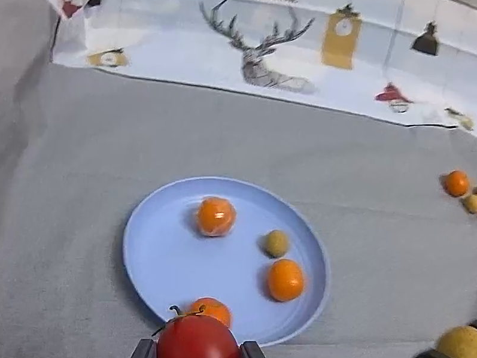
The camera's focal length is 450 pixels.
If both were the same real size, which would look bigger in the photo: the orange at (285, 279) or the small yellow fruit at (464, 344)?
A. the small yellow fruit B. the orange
A
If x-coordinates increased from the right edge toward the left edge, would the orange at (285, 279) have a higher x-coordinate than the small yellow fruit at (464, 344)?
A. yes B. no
A
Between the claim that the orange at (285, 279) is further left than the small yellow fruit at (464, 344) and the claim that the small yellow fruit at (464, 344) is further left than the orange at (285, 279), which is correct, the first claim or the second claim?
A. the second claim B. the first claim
B
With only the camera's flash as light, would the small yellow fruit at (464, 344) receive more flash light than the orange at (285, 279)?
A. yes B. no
A
